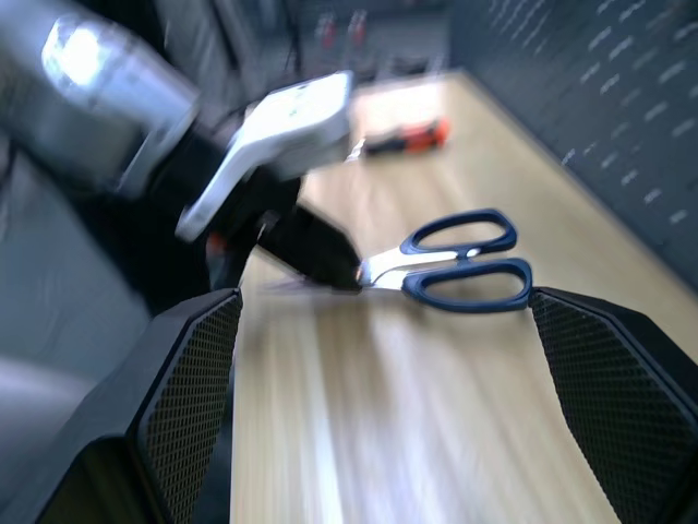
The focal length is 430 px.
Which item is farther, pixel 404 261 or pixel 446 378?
pixel 404 261

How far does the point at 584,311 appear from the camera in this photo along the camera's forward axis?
0.083m

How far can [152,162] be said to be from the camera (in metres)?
0.204

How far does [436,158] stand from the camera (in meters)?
0.413

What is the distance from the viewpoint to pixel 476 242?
0.306m

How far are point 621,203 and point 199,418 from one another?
341mm

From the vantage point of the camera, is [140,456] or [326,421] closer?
[140,456]

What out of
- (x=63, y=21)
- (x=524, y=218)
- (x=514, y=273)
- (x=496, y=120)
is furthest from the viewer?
(x=496, y=120)

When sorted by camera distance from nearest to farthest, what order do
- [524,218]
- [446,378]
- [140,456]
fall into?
[140,456] < [446,378] < [524,218]

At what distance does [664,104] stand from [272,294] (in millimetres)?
281

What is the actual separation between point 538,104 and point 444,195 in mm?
141

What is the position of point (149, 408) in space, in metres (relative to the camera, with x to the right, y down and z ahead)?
(-0.028, 0.021, 0.061)

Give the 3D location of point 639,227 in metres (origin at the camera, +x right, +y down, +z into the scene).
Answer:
(0.209, -0.024, 0.301)

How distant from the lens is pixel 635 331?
7.2 cm

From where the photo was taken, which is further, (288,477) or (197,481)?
(288,477)

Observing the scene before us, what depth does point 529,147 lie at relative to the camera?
408 mm

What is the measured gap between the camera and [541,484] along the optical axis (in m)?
0.197

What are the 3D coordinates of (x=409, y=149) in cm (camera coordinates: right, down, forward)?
(6.5, -11.3, 43.0)

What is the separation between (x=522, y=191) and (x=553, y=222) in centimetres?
4.5

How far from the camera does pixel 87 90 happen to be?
184 millimetres

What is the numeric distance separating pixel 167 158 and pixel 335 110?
8.5cm

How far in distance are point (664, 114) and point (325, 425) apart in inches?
10.97

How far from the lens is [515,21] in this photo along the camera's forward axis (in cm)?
41.7
